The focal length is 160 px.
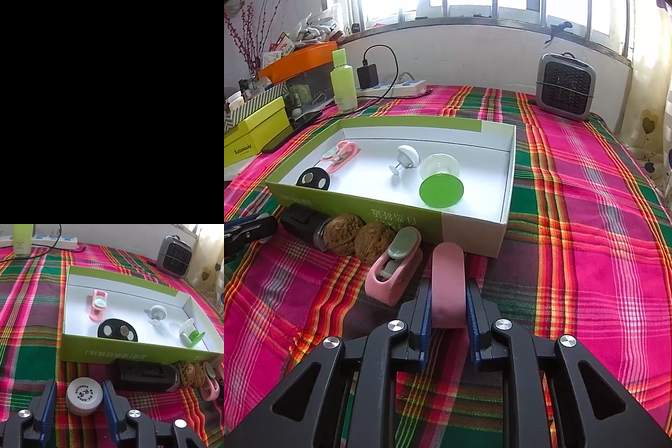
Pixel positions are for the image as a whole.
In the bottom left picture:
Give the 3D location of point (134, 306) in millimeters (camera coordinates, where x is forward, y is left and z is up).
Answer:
(243, -37, 46)

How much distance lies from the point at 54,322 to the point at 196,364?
6.92 inches

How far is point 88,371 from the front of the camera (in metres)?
0.140

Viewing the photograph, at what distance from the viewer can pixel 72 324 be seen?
174 millimetres

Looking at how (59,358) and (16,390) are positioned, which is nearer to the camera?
(16,390)

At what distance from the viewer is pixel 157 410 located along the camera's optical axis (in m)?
0.134

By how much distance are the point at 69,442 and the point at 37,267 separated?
291 millimetres

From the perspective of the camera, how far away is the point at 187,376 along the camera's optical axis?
0.473ft

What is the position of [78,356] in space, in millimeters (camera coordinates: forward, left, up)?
(134, 29, -18)

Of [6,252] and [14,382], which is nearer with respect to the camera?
[14,382]

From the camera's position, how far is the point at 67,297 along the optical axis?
0.207 meters

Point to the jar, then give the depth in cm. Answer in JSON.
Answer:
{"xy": [85, 395], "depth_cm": 10.6}

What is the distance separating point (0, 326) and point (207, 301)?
22.38 inches

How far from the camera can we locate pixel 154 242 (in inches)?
24.04

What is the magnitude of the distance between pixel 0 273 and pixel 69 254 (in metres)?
0.187

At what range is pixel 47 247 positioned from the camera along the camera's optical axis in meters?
0.357

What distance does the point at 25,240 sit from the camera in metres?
0.261

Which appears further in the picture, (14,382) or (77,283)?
(77,283)
